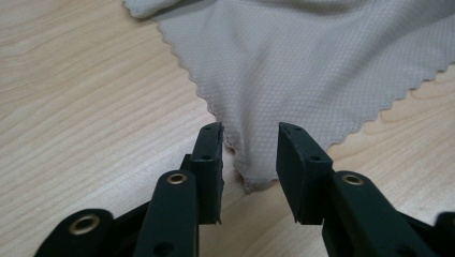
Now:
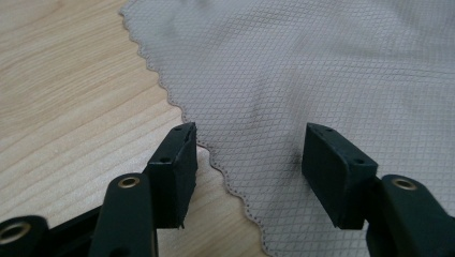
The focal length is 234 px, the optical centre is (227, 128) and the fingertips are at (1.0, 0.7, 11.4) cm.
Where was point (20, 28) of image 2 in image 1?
[41, 17]
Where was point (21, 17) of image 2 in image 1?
[41, 9]
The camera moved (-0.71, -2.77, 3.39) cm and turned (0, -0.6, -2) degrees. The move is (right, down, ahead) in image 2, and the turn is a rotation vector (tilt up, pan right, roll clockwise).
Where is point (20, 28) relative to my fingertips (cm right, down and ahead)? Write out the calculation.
In image 1: (41, 17)
Lens distortion: small
With the camera's turn undone = (41, 17) rotated by (0, 0.6, 2) degrees = (49, 12)
Disparity in x = 49 − 20 = 29 px
Pixels from centre = 49 − 227 = -178 px
Depth = (focal length × move right − pixels from centre × move ahead) ÷ disparity = (234 × (-0.71) − (-178) × 3.39) ÷ 29 = (-166.14 − (-603.42)) ÷ 29 = 437.28 ÷ 29 = 15.1 cm
Right of the camera ≈ -13.5 cm
Down from the camera ≈ -6.6 cm
From the fingertips = (right, down, depth) − fingertips = (-13.5, -6.6, 15.1) − (1.0, 0.7, 11.4) = (-14.5, -7.3, 3.7) cm
Between the fingers? no
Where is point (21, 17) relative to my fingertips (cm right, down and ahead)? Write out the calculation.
In image 1: (41, 9)
Lens distortion: small
With the camera's turn undone = (41, 9) rotated by (0, 0.6, 2) degrees = (49, 4)
Disparity in x = 49 − 21 = 28 px
Pixels from centre = 49 − 227 = -178 px
Depth = (focal length × move right − pixels from centre × move ahead) ÷ disparity = (234 × (-0.71) − (-178) × 3.39) ÷ 28 = (-166.14 − (-603.42)) ÷ 28 = 437.28 ÷ 28 = 15.6 cm
Right of the camera = (x − centre x) × depth ÷ focal length = (21 − 227) × 15.6 ÷ 234 = -13.7 cm
Down from the camera = (y − centre y) × depth ÷ focal length = (17 − 128) × 15.6 ÷ 234 = -7.4 cm
From the fingertips = (right, down, depth) − fingertips = (-13.7, -7.4, 15.6) − (1.0, 0.7, 11.4) = (-14.7, -8.1, 4.2) cm
Between the fingers? no
